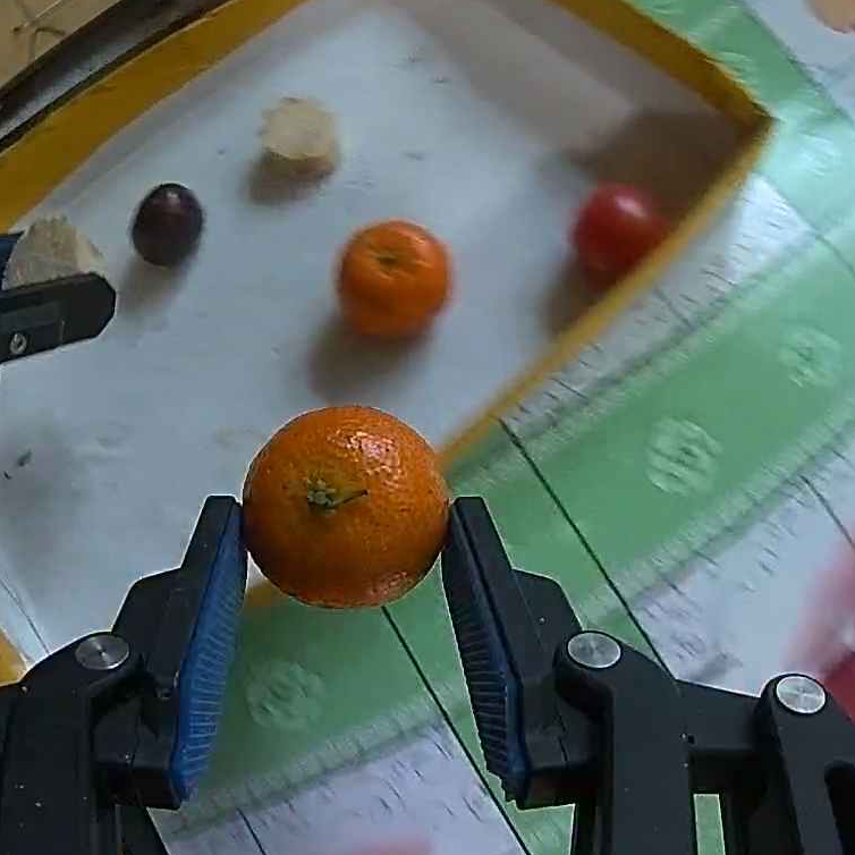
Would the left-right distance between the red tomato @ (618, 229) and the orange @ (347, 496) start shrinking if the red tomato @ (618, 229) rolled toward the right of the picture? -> no
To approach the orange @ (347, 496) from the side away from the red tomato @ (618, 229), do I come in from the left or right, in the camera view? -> left
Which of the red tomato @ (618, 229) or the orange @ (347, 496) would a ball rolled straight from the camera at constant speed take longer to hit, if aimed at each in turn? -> the red tomato
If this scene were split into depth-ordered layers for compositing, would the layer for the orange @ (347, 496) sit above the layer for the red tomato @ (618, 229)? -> yes
